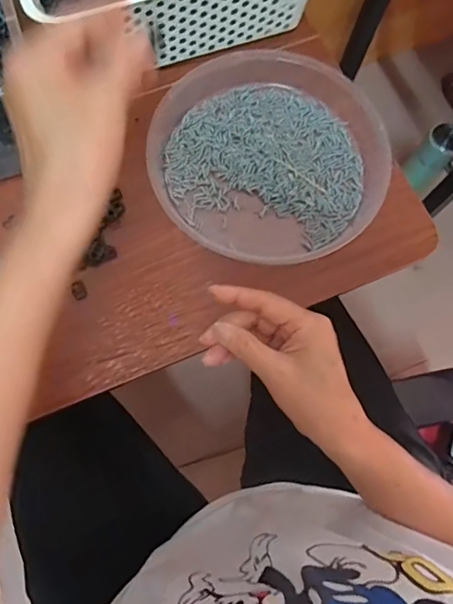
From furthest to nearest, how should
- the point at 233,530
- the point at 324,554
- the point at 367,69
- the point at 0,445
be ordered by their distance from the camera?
the point at 367,69 → the point at 233,530 → the point at 324,554 → the point at 0,445

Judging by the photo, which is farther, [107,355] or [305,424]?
[107,355]

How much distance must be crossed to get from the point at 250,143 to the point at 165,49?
0.449 feet

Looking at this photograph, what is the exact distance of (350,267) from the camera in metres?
0.508

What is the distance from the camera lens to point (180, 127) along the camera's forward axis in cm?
50.6

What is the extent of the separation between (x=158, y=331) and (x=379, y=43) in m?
1.007

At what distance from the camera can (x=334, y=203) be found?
0.496 metres

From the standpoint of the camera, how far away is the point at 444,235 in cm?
118.9

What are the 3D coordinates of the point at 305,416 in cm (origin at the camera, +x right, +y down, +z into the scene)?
(5.4, 7.9, 35.1)

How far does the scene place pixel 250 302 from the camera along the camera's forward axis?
362 millimetres

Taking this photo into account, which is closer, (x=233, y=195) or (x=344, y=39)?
(x=233, y=195)

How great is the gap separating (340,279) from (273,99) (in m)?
0.209

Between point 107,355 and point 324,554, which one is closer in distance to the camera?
point 324,554

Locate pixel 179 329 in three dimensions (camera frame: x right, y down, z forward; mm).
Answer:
(-45, 25, 464)

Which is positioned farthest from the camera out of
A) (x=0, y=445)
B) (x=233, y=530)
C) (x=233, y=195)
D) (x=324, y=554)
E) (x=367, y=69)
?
(x=367, y=69)

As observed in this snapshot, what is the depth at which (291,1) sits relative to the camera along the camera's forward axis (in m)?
0.499

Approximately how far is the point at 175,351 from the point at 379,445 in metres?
0.193

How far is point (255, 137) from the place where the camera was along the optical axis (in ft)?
1.661

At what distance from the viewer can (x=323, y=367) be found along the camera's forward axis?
345mm

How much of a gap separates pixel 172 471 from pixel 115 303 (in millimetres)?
228

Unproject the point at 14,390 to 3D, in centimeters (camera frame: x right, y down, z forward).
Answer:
(-11.7, 4.8, 26.7)

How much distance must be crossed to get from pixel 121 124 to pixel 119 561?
0.445 meters

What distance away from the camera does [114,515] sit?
528 millimetres
